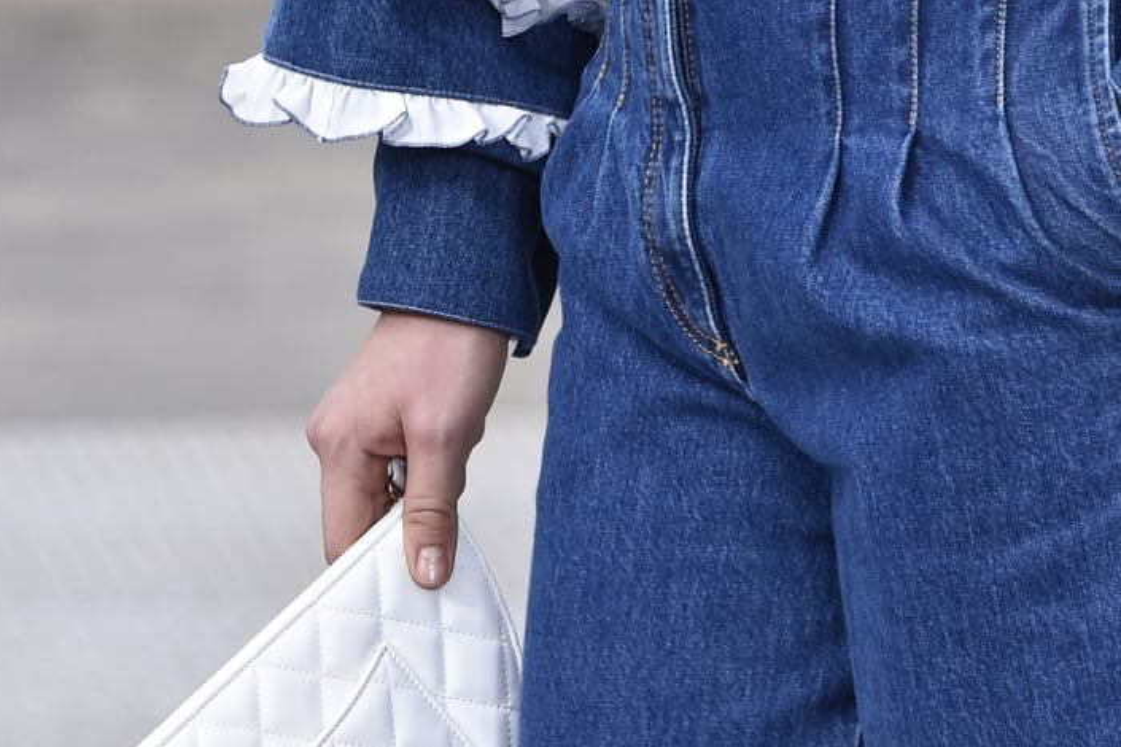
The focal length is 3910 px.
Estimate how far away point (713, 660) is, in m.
1.48
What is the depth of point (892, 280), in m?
1.33
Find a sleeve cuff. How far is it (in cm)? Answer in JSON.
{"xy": [458, 240], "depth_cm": 161.6}
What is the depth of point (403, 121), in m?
1.59
